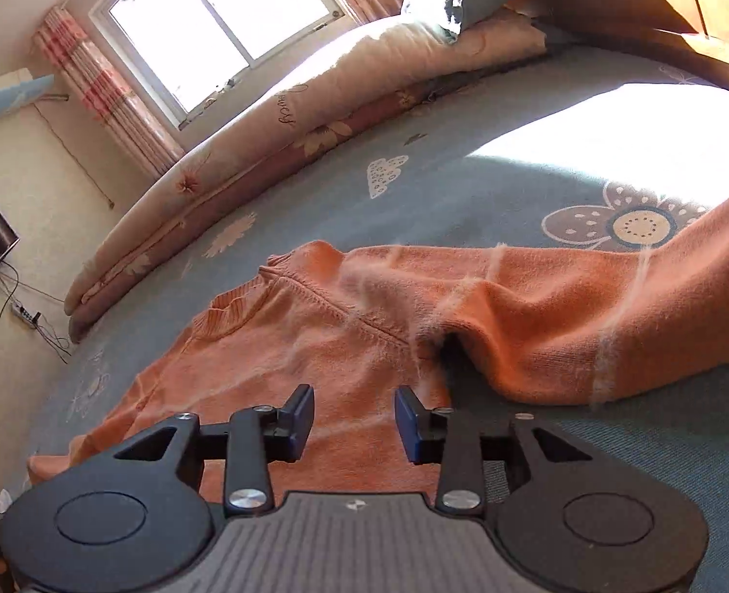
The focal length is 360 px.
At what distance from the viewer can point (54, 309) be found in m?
1.534

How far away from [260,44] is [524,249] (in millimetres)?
2475

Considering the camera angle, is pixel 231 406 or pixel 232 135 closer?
pixel 231 406

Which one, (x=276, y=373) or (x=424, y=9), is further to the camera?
(x=424, y=9)

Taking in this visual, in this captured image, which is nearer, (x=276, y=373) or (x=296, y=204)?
(x=276, y=373)

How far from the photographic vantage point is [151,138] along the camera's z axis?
6.750 ft

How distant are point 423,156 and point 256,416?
457 mm

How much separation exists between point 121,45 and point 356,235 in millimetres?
2874

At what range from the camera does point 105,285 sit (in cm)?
106.5

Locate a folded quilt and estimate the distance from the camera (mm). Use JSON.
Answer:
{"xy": [271, 137], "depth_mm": 747}

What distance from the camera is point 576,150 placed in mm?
306

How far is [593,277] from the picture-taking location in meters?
0.192

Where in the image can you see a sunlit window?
[213, 30]

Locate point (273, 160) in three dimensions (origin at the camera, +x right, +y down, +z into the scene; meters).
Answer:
(-0.214, -0.324, 0.802)

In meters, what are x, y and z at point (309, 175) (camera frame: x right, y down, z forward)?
(-0.113, -0.252, 0.719)

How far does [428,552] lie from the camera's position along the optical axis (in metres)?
0.043

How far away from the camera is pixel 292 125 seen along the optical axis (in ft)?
2.380

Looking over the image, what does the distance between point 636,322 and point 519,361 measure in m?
0.069

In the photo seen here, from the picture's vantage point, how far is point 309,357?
28.0cm
